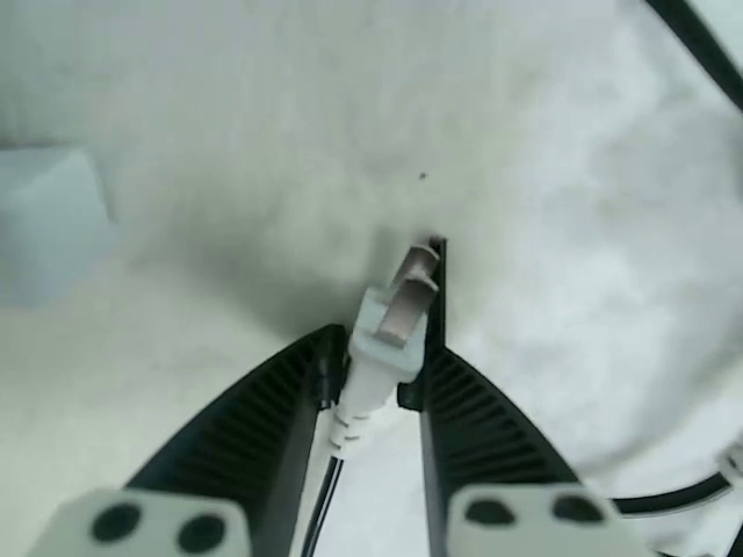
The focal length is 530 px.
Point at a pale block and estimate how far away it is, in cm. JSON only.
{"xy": [51, 221], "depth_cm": 11.0}
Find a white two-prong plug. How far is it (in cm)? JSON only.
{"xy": [386, 327], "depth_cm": 11.4}
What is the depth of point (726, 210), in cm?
12.4
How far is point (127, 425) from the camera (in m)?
0.14
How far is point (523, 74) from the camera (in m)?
0.11
